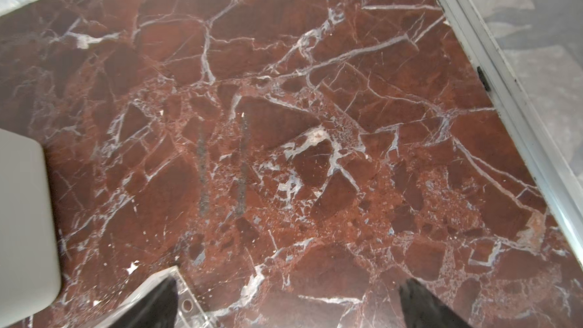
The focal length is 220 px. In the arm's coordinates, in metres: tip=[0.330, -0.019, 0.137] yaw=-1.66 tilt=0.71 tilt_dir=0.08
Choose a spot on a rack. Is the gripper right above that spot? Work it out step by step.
Rack: at (191, 311)
Spot straight below the gripper: (303, 246)
Gap right in the picture ≈ -0.112 m
Gap up in the picture ≈ -0.058 m
Picture right, in the arm's axes = (cos(yaw), sin(yaw)) = (cos(-1.66), sin(-1.66)) = (-0.089, -0.996)
Picture up, in the arm's axes = (-sin(yaw), cos(yaw)) = (0.996, -0.089)
Move = gap right × picture right + gap up × picture up = -0.112 × (-0.089, -0.996) + (-0.058) × (0.996, -0.089) = (-0.048, 0.117) m
New position = tip + move = (0.330, -0.019) + (-0.048, 0.117) = (0.282, 0.098) m
Distance to move = √((-0.048)² + 0.117²) = 0.126 m
Lined up (within 0.02 m)? 0.126 ≥ 0.02, so no
